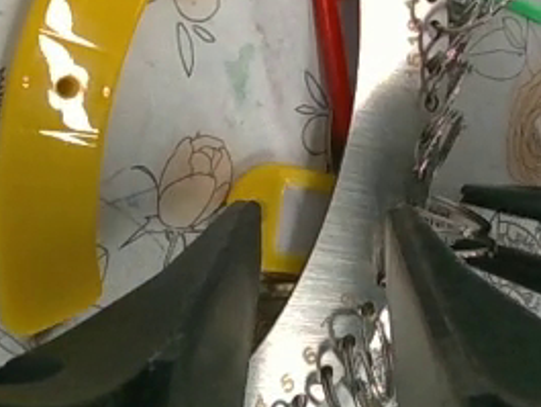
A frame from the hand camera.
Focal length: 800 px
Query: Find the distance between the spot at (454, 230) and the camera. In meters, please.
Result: Maybe 0.189 meters.
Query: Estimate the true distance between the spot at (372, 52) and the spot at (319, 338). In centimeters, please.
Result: Around 6.2 centimeters, point to point.
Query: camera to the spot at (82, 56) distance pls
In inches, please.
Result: Roughly 5.2 inches.
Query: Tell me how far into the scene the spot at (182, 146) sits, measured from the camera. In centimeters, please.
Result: The camera is 15.3 centimeters from the spot at (182, 146).
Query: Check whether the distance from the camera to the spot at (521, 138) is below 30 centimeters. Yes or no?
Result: yes
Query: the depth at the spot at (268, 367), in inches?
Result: Depth: 6.6 inches.
